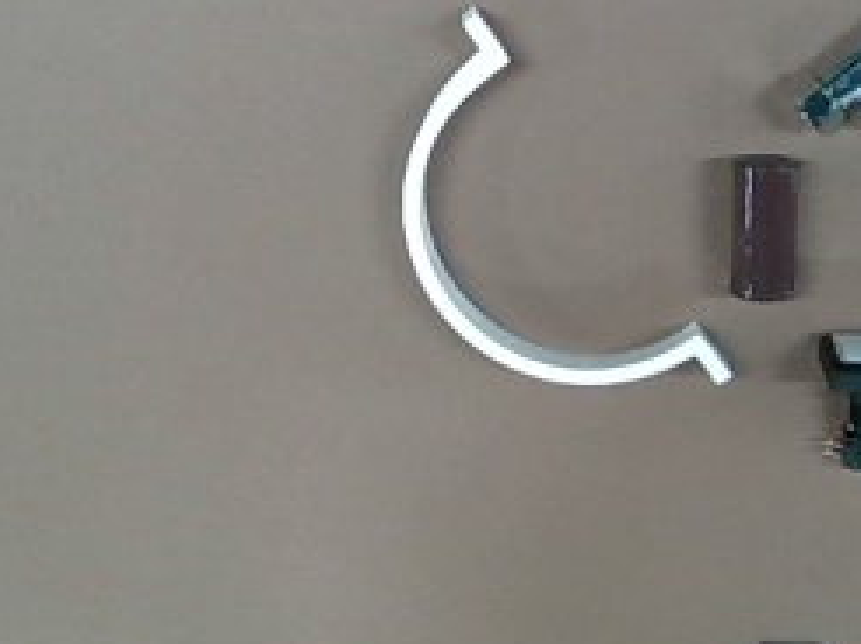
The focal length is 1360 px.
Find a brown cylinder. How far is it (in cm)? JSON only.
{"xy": [768, 183], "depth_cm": 58.3}
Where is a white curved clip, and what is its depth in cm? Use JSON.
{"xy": [684, 348], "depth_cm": 60.3}
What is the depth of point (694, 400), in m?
0.630
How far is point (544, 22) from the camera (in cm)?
60.1
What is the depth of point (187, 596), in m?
0.676
